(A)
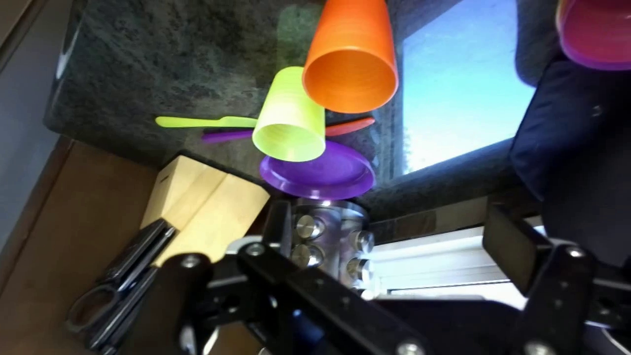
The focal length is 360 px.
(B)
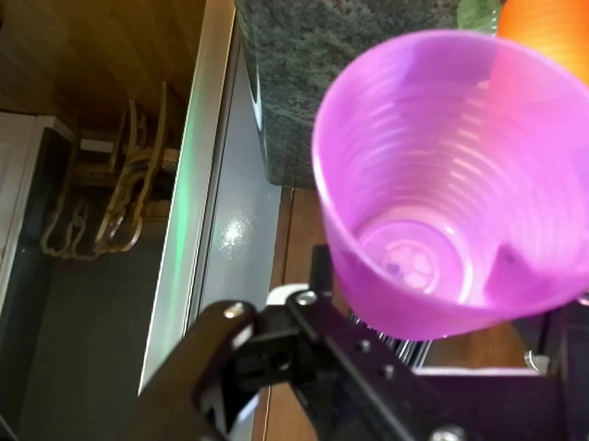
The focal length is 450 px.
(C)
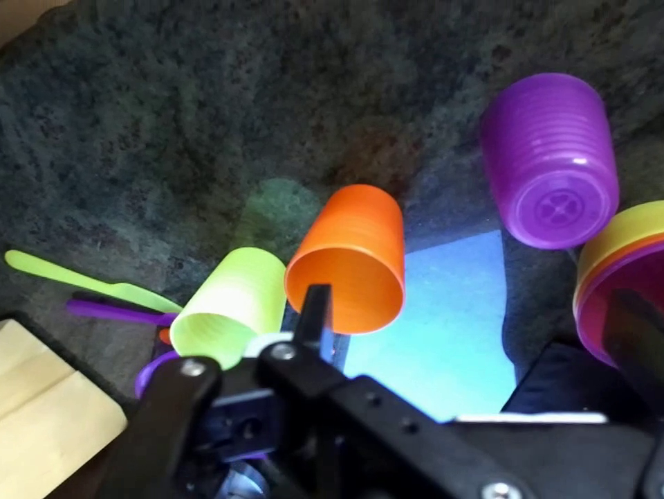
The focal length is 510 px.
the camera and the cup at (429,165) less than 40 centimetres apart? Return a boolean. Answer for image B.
true
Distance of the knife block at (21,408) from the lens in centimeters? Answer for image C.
52.5 centimetres
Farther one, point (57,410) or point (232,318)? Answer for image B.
point (57,410)
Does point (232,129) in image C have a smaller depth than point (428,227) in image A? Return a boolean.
true
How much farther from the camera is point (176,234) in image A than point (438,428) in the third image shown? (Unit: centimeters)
48.6 centimetres
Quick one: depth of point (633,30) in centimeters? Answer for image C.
26.2 centimetres
